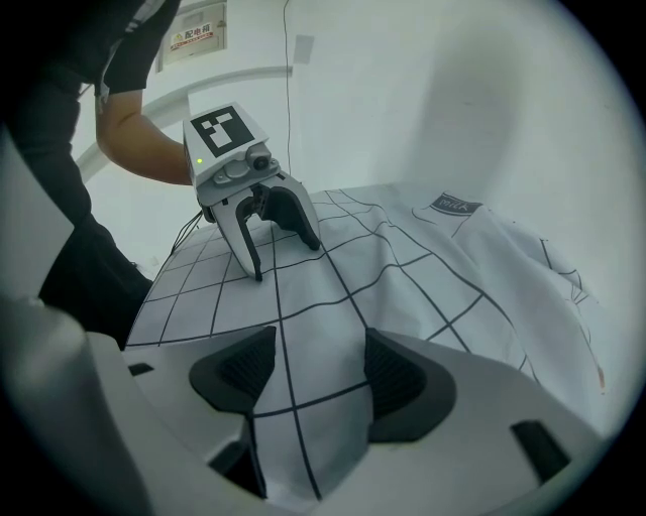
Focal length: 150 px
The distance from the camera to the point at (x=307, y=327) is 12 cm.
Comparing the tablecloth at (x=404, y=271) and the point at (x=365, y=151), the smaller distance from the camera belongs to the tablecloth at (x=404, y=271).
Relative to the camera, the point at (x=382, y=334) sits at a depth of 8 cm.
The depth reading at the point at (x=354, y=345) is 10 cm.
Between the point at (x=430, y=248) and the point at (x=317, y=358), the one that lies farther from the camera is the point at (x=430, y=248).
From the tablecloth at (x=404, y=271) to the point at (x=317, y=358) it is 11 cm.
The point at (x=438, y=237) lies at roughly 17 cm from the camera.
